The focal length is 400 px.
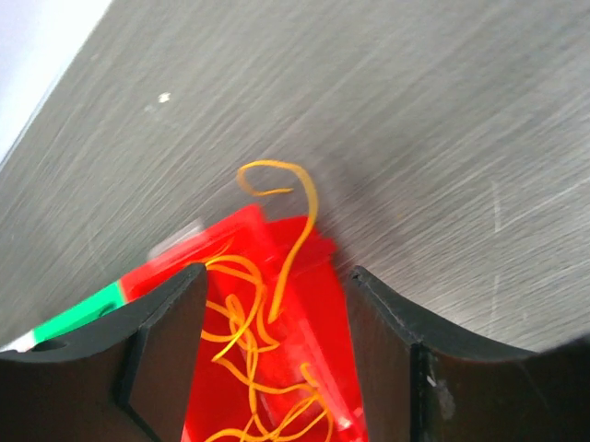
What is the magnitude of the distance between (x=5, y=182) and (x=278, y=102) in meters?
0.369

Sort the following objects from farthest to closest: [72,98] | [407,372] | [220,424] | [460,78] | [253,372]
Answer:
[72,98] > [253,372] > [220,424] > [460,78] > [407,372]

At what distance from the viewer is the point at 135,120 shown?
338 millimetres

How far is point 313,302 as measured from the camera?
21.2cm

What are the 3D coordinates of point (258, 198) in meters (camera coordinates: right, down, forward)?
(-0.027, -0.016, 0.289)

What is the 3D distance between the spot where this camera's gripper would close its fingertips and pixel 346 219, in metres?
0.120

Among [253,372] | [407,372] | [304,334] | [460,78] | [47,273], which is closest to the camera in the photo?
[407,372]

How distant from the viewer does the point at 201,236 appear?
0.716 ft

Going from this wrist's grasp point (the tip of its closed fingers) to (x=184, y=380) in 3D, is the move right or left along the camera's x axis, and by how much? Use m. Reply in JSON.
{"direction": "left", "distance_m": 0.024}

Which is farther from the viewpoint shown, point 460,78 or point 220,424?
point 220,424

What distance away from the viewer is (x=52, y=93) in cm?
38.8

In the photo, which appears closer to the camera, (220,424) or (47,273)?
(220,424)

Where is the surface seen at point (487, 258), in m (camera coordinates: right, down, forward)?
(0.107, 0.021, 0.224)

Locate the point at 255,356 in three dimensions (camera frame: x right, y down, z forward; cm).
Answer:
(-2.9, 10.1, 29.4)

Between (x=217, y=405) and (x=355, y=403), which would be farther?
(x=217, y=405)

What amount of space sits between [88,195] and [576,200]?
1.261ft

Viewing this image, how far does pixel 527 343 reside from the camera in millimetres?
219

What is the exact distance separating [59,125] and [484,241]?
1.290ft

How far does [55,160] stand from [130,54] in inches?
5.77

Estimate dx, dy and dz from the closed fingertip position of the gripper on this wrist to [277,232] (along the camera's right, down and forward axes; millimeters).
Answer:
(-1, -14, 59)

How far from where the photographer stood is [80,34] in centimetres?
36.0

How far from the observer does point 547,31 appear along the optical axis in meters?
0.201

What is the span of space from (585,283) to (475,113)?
0.104 metres

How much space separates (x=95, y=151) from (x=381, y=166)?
0.271m

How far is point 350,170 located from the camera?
0.255m

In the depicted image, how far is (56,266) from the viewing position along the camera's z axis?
417 mm

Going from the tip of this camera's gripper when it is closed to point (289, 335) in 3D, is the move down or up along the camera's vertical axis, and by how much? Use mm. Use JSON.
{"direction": "down", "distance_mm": 61}
